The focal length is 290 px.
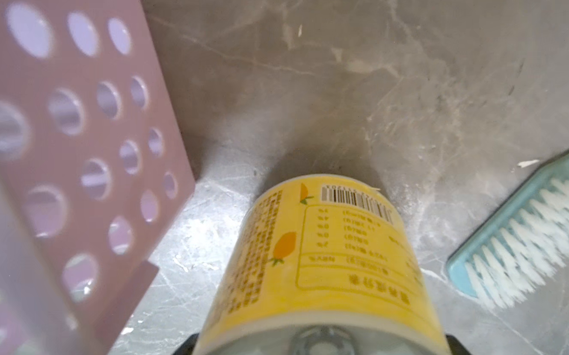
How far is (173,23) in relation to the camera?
0.110 metres

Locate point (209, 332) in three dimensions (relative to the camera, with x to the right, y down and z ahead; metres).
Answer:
(-0.017, 0.034, 0.070)

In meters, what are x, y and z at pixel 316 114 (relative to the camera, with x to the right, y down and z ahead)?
(0.014, -0.024, 0.119)

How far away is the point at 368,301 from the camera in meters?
0.062

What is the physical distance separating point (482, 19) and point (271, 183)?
10.2 cm

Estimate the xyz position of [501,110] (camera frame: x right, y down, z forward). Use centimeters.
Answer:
(8.9, -2.5, 11.0)

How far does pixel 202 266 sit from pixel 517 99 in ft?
0.530

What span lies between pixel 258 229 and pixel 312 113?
1.98 inches

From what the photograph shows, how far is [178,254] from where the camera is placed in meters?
0.153

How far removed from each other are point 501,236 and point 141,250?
0.148 metres

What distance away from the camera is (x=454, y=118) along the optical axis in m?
0.113

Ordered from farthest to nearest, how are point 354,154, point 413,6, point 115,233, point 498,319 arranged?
point 498,319 → point 354,154 → point 413,6 → point 115,233

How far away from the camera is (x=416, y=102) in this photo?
112 millimetres

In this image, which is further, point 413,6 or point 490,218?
point 490,218

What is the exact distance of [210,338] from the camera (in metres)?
0.068

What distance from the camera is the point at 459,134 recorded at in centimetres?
11.5

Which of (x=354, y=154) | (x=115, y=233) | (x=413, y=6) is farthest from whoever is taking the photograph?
(x=354, y=154)

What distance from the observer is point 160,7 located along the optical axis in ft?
0.357

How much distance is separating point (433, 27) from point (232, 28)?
73 mm

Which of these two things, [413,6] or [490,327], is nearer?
[413,6]

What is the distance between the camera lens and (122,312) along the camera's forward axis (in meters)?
0.075

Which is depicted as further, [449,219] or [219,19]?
[449,219]

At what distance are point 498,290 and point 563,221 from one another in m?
0.042
